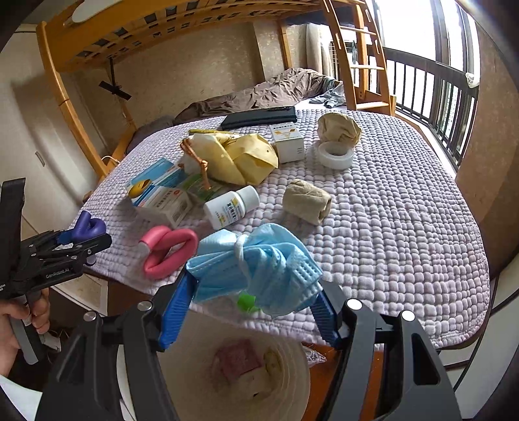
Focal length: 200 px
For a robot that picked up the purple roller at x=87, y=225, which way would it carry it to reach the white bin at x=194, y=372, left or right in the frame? right
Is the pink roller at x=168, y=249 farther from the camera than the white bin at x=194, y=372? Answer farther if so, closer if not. closer
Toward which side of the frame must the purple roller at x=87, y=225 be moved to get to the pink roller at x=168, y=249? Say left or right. right
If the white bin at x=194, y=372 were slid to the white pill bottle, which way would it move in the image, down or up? up
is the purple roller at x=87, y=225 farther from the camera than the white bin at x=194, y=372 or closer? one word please closer
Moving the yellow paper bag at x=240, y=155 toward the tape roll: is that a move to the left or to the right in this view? right
